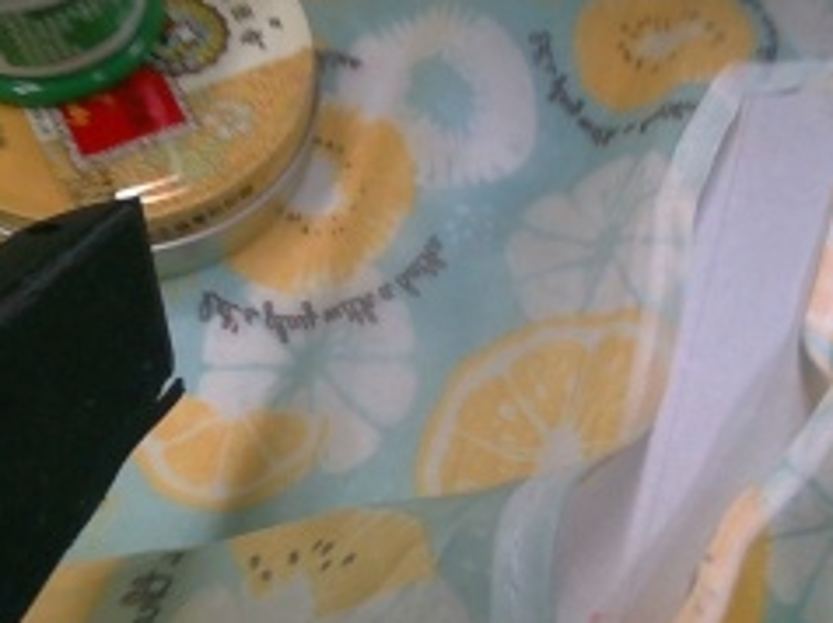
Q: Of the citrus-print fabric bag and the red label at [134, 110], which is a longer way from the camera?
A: citrus-print fabric bag
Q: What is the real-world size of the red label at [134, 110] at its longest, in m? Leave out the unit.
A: 0.018
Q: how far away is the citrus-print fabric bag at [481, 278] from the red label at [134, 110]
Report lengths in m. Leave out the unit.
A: 0.070
